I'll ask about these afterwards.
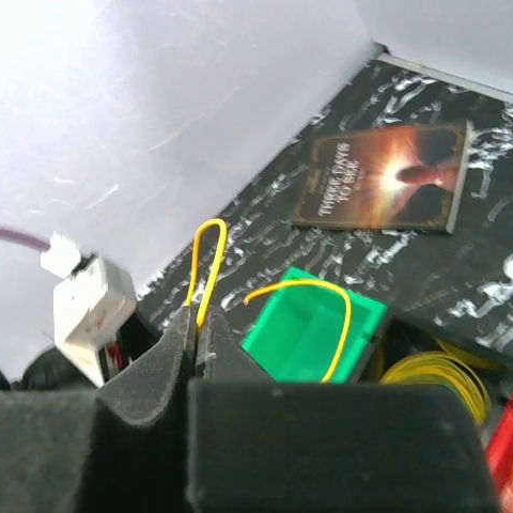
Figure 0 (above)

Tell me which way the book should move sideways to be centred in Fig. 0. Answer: left
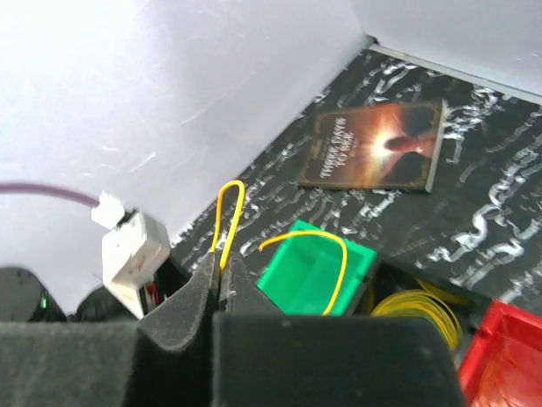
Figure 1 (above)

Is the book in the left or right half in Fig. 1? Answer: right
